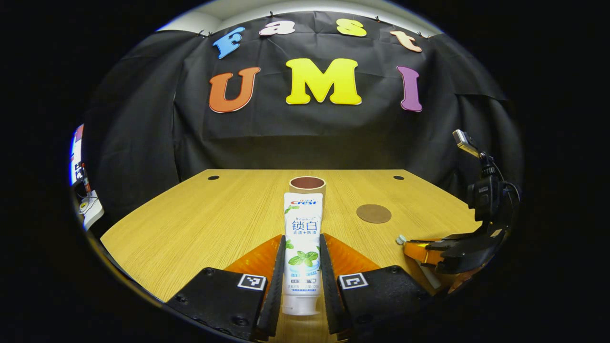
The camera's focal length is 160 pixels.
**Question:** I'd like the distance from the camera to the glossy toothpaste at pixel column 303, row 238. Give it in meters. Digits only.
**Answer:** 0.122

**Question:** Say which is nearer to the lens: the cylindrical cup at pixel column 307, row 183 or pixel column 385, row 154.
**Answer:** cylindrical cup at pixel column 307, row 183

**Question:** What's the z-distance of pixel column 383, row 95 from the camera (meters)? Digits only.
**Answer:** 0.536

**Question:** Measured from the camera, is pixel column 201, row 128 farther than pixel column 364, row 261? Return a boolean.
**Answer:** true

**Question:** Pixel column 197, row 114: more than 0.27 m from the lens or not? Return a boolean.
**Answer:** true

